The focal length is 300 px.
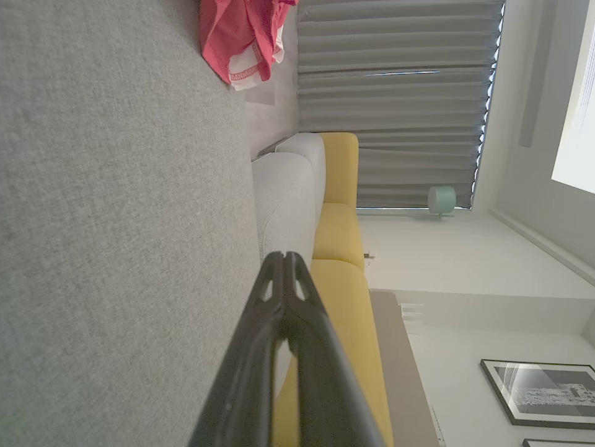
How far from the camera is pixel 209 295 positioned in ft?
0.850

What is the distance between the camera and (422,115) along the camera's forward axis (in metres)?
3.458

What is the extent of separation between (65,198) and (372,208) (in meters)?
3.822

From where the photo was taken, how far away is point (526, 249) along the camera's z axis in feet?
8.707

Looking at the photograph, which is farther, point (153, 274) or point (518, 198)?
point (518, 198)

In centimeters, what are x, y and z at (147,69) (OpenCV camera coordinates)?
(-9.1, -9.3, 18.1)

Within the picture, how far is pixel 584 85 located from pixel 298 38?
258.8 centimetres

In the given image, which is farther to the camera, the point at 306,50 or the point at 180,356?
the point at 306,50

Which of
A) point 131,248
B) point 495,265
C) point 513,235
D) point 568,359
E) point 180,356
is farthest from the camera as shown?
point 513,235

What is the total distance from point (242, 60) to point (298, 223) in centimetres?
71.5

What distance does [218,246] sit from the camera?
0.283 meters

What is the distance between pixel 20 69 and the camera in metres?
0.107

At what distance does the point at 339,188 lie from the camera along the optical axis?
290.1 centimetres

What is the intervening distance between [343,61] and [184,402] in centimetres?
372.0

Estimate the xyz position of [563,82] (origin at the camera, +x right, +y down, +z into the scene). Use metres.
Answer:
(2.303, -1.217, 2.669)

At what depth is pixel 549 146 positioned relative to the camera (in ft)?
9.263

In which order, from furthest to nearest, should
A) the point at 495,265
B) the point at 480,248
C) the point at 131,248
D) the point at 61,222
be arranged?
the point at 480,248, the point at 495,265, the point at 131,248, the point at 61,222

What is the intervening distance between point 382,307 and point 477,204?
8.457 feet

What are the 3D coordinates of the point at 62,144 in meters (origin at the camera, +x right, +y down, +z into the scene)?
(-0.101, -0.034, 0.124)

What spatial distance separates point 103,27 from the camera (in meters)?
0.146

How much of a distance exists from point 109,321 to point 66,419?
0.046 m

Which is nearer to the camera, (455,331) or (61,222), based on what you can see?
(61,222)

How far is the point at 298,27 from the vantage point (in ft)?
10.846
